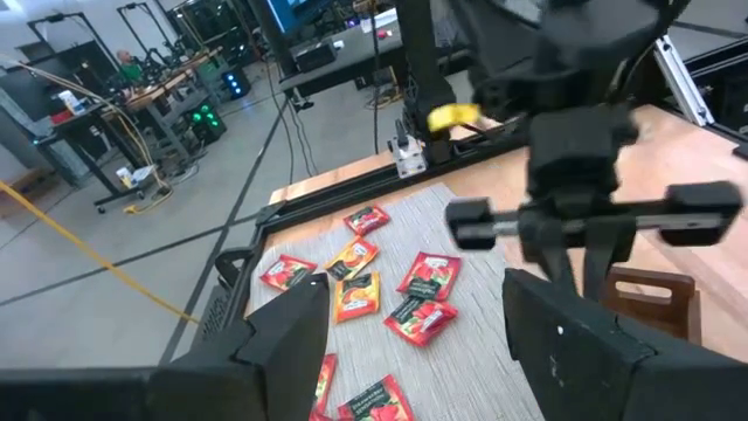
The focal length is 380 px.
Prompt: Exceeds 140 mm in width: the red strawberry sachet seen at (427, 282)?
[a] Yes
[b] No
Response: b

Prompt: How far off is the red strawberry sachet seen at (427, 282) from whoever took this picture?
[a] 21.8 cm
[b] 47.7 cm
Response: b

